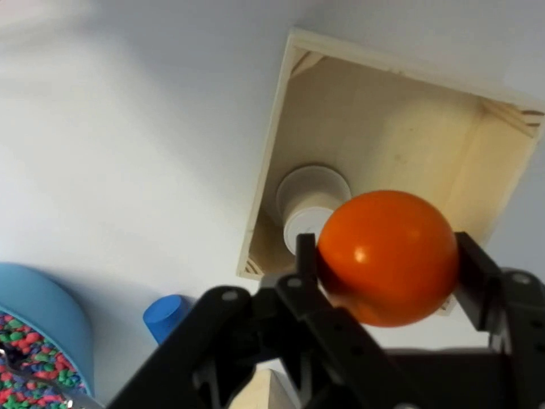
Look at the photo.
Operator: Find the real distance, not the image one, between the ball located at column 388, row 258 and the spot at pixel column 100, row 259. Roughly is fine. Write numbers in words.
Robot: twenty-four centimetres
Operator: Find the real distance, not the image one, between the spot at pixel column 386, row 153 and the spot at pixel column 208, row 295. Roughly is fine. Write numbers in words.
Robot: seventeen centimetres
Operator: Find the real distance, not the image one, between the spot at pixel column 330, row 379 and the spot at pixel column 409, row 112. Roughly is fine. Write numbers in words.
Robot: twenty centimetres
Operator: Find the real distance, not the image one, between the spot at pixel column 388, row 267 and the spot at pixel column 158, row 30. Roughly is fine. Write numbers in words.
Robot: nineteen centimetres
